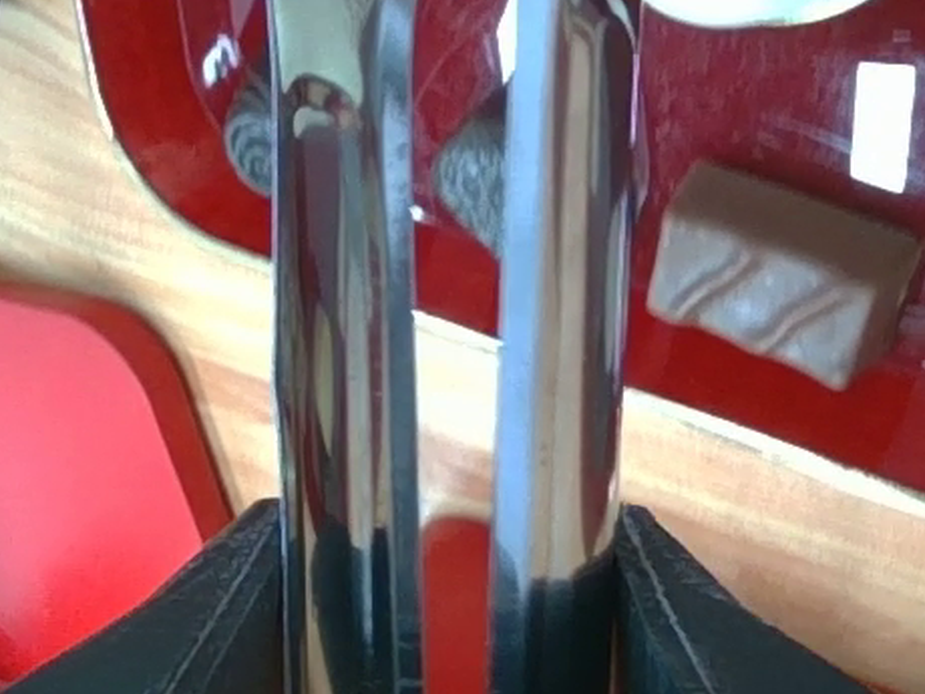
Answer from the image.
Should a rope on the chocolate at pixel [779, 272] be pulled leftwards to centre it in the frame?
Yes
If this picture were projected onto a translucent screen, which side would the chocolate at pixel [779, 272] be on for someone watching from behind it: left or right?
Left
